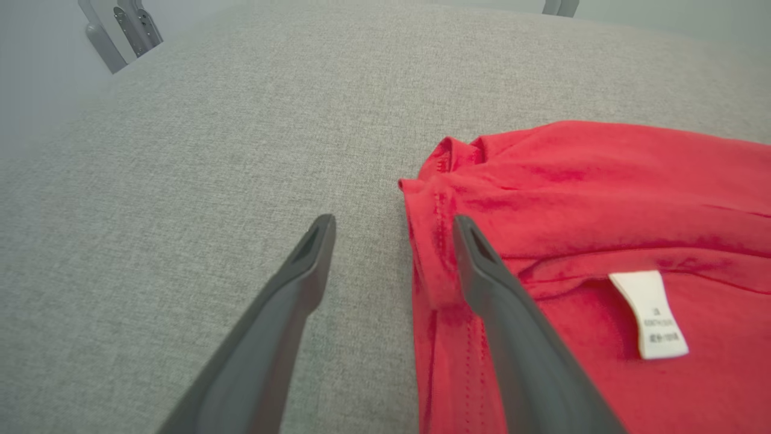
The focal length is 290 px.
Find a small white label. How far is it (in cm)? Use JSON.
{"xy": [641, 284], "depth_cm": 11.0}
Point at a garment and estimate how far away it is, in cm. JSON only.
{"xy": [595, 199], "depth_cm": 11.8}
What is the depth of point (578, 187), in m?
0.129
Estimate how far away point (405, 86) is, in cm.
21.5
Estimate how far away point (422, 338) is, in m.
0.116
